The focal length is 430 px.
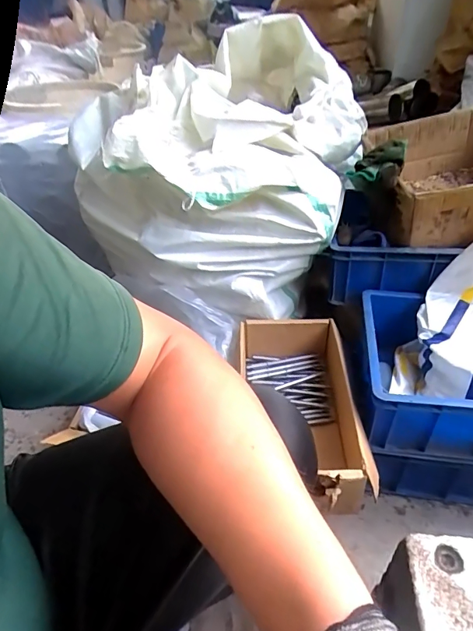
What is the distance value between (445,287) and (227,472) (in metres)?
0.700

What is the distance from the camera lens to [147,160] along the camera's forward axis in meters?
0.735

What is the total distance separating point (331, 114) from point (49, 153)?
0.753 m

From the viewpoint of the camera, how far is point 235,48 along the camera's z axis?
37.71 inches

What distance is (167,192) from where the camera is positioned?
87.9cm

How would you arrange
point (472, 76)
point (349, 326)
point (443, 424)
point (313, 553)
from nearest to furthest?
1. point (313, 553)
2. point (443, 424)
3. point (349, 326)
4. point (472, 76)

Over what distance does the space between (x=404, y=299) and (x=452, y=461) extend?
0.311m

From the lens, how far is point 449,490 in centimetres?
80.5

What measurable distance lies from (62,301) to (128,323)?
0.058 metres

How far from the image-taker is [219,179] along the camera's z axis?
78.6 cm

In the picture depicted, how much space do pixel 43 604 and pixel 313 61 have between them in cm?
99.5

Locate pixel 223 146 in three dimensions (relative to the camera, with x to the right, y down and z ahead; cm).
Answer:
(-2.4, -31.0, 80.1)

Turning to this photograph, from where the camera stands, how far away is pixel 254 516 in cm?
26.4

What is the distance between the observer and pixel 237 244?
860mm

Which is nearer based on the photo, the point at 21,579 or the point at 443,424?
the point at 21,579

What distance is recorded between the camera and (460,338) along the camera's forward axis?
790 millimetres

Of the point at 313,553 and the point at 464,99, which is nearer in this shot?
the point at 313,553

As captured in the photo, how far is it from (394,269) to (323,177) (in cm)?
22.9

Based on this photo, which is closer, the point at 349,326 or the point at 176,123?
the point at 176,123

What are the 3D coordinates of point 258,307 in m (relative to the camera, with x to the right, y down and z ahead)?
(0.047, -0.017, 0.913)

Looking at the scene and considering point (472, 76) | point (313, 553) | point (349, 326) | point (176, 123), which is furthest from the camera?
point (472, 76)

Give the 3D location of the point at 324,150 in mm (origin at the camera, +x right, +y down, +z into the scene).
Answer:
(188, -354, 935)

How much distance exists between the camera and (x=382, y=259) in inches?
33.57
